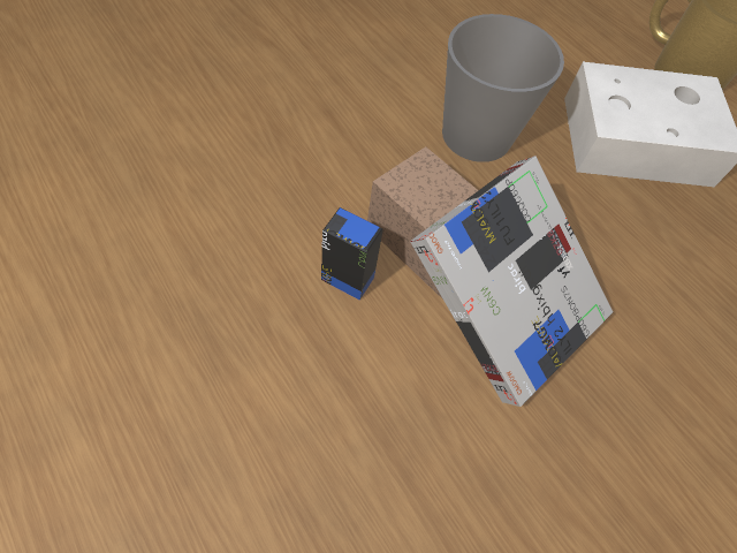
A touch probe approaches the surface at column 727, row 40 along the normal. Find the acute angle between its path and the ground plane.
0 deg
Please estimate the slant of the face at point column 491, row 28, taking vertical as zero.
9 deg
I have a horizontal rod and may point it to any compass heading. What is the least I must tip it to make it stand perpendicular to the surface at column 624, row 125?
90 deg
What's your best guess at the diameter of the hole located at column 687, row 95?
2.3 cm
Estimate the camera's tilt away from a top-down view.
31 deg
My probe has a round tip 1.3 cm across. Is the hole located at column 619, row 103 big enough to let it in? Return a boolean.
true
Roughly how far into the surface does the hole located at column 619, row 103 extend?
0.4 cm
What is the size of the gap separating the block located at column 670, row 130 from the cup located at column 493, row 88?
4.9 cm
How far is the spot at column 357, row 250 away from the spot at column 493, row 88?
16.1 cm
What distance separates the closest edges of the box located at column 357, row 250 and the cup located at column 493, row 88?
13.7 cm
